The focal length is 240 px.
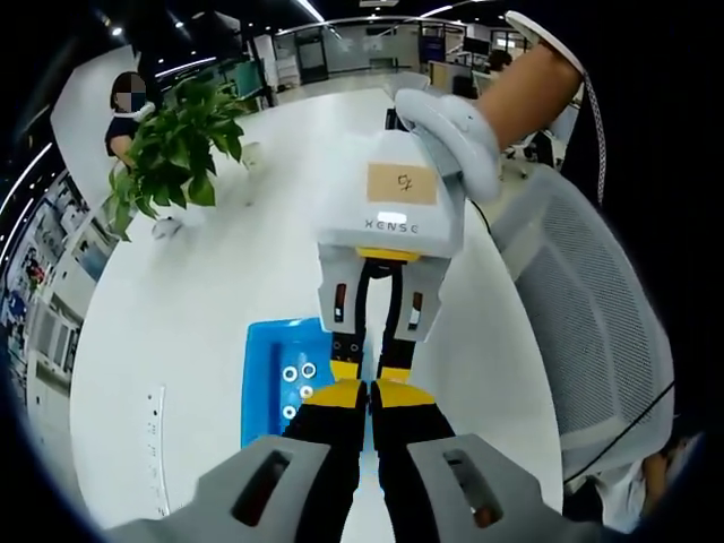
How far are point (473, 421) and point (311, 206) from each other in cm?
45.9

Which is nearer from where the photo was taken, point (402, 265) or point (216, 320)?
point (402, 265)

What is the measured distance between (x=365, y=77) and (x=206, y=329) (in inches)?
242.55

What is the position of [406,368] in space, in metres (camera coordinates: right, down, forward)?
(0.029, 0.069, 0.160)

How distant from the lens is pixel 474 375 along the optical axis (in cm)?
25.0

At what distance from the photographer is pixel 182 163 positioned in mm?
277

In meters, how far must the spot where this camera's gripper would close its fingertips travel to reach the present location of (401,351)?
0.050

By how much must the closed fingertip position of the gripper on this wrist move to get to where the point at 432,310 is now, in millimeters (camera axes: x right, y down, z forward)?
(42, -33, 41)

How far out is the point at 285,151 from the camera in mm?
670

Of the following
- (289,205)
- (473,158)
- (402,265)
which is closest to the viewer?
(473,158)

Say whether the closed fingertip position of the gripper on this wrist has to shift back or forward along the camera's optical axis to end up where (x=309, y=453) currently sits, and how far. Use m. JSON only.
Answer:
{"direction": "back", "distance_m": 0.066}

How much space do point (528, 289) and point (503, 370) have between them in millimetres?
177

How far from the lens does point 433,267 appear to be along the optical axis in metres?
0.150

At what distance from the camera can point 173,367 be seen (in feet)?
0.903

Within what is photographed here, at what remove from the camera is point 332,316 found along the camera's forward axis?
0.531ft

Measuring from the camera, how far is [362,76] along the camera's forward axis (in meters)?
4.404

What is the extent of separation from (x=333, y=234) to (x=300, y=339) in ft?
0.776

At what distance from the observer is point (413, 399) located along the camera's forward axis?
0.086 metres

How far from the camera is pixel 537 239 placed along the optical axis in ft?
1.040

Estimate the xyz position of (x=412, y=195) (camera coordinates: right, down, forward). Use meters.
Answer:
(0.017, -0.028, 0.083)

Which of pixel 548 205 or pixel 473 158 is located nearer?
pixel 473 158

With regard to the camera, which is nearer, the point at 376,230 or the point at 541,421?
the point at 376,230

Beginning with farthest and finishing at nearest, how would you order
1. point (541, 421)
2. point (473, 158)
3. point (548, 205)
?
point (548, 205)
point (541, 421)
point (473, 158)

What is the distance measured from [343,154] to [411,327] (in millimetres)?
120

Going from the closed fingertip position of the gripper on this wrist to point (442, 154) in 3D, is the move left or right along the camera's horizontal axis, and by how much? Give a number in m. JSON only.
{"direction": "right", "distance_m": 0.028}

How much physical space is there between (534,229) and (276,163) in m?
0.669

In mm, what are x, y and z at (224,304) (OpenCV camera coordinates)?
(-234, 54, 343)
